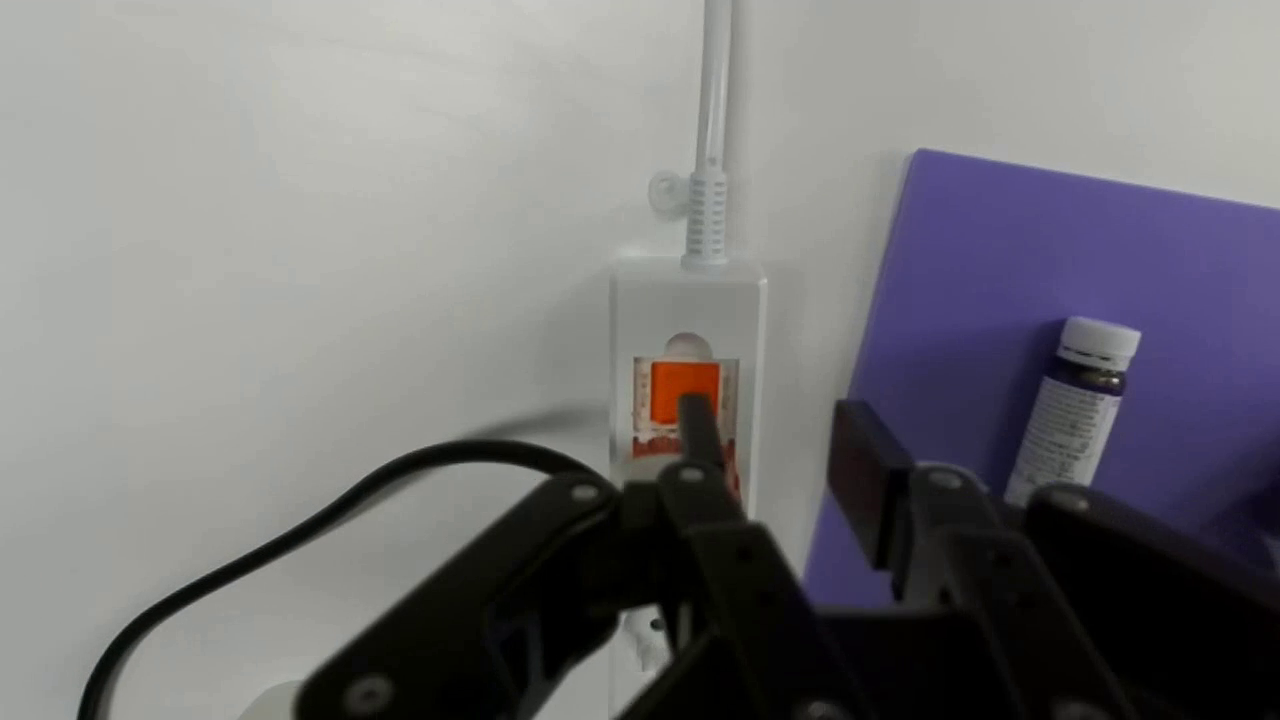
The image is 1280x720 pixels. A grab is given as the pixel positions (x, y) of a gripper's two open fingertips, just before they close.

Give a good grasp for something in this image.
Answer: [[967, 385], [1146, 424]]

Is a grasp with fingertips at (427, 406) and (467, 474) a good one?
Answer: Yes

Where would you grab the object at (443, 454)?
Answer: [[392, 416], [433, 489]]

